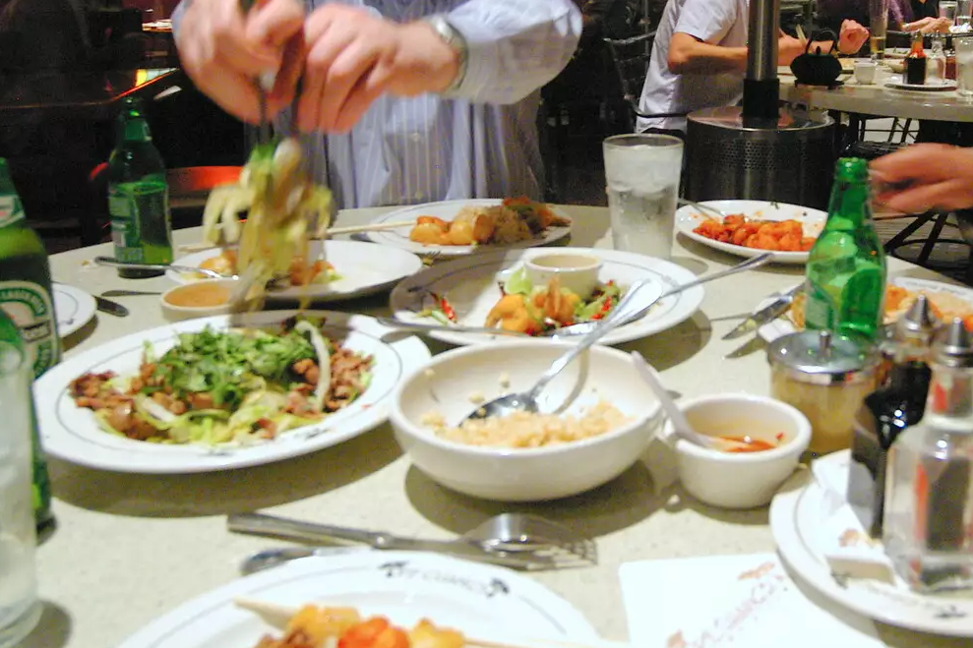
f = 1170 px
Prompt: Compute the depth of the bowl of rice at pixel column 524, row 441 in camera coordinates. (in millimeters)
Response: Estimated at 679 mm.

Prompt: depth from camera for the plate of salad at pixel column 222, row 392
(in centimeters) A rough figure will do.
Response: Roughly 77 cm from the viewpoint.

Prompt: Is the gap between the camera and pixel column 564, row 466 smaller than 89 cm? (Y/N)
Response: Y

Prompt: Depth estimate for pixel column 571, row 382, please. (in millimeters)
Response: It's 800 mm away.

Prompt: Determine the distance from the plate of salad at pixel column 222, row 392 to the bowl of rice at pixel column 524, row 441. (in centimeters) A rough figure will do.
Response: It comes to 23 cm.

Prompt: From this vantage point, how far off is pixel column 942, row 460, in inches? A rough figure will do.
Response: It's roughly 23 in from the lens.

